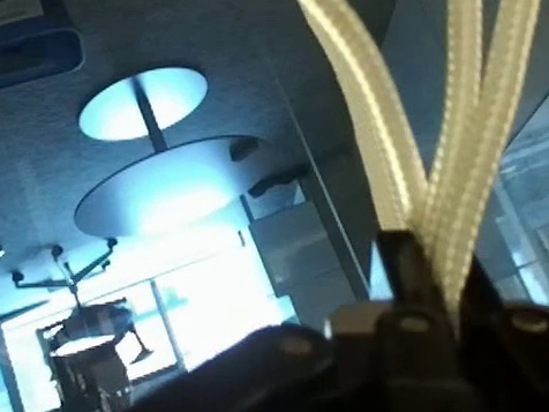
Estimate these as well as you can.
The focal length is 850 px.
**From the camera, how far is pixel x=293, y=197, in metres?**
5.00 meters

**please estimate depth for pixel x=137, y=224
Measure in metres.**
3.92 meters

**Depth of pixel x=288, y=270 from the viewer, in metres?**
4.88 meters

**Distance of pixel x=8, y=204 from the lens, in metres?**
4.16 meters

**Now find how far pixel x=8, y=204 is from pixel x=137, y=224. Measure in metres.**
0.72 meters

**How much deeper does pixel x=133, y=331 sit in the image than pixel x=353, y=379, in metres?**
4.90 meters

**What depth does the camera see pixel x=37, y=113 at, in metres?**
3.45 meters

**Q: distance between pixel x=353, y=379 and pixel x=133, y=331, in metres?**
5.03 meters

